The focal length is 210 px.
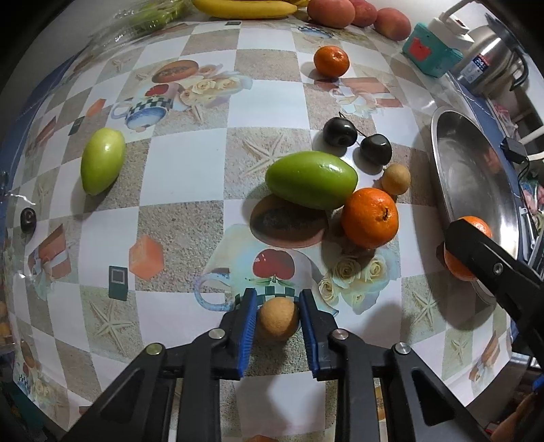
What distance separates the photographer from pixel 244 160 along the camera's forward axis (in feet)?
0.470

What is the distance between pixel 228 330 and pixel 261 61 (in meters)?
0.236

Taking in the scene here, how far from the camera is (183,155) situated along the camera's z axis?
0.456 feet

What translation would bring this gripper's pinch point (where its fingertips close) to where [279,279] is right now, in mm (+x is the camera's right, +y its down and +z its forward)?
(3, -9, 4)

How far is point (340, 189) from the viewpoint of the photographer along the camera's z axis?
116 mm

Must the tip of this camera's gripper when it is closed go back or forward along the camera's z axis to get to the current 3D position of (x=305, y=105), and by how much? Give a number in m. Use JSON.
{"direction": "forward", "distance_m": 0.025}

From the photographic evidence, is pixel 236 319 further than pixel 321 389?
No

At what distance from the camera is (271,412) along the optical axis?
0.119 metres

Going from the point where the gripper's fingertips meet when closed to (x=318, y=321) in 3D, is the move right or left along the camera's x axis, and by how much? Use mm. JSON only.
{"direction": "right", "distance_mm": 20}

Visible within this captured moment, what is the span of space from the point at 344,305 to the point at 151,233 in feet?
0.479

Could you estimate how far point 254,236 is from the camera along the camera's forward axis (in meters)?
0.137

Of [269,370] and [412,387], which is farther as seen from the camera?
[269,370]

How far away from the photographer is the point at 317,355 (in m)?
0.069

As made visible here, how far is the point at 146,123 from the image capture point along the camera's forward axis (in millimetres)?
139

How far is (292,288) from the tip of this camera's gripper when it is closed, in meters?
0.013

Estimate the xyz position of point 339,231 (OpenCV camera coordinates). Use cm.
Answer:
(4.6, -0.6, 14.4)

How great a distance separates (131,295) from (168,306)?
0.105 ft

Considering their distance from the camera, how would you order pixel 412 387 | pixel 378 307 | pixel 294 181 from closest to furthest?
pixel 412 387 < pixel 294 181 < pixel 378 307

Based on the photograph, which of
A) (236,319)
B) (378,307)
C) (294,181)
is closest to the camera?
(236,319)

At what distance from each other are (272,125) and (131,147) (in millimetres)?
124

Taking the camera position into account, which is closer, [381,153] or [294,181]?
[294,181]

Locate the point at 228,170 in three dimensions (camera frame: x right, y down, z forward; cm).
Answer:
(-3.4, -4.9, 14.1)

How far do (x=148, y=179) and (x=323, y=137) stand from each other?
0.140 metres

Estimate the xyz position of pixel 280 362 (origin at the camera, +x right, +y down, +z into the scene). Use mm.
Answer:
(3, 85, 127)

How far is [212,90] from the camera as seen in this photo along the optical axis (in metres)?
0.148

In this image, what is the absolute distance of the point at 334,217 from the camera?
145mm

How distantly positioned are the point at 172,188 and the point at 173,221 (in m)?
0.025
